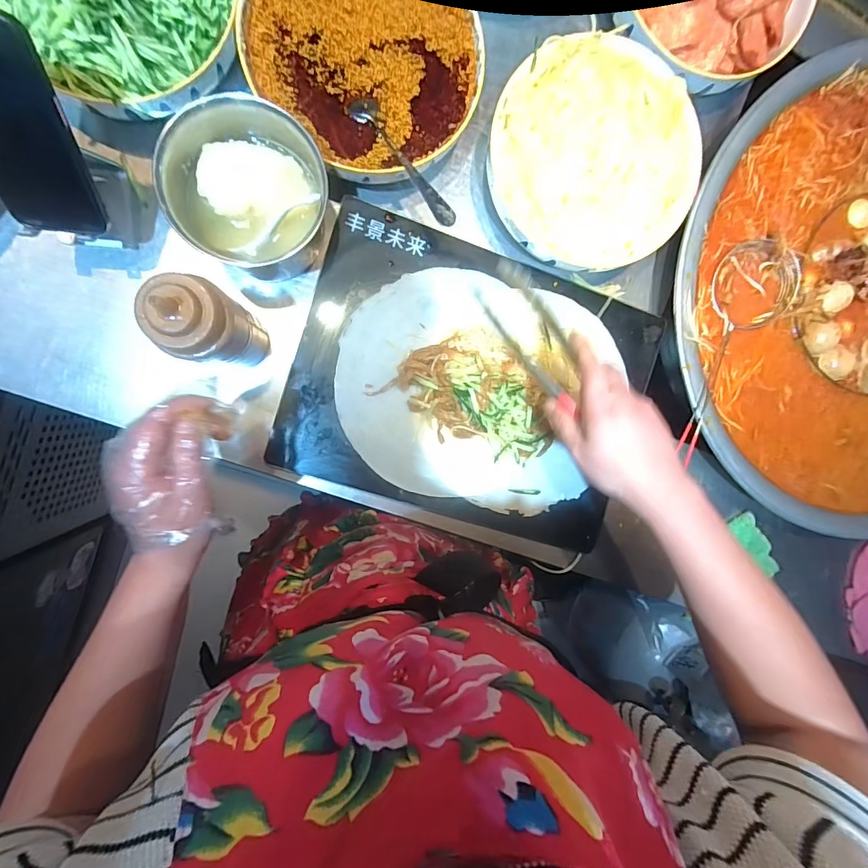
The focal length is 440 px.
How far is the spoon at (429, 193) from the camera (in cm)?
42.7
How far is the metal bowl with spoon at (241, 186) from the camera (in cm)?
41.6
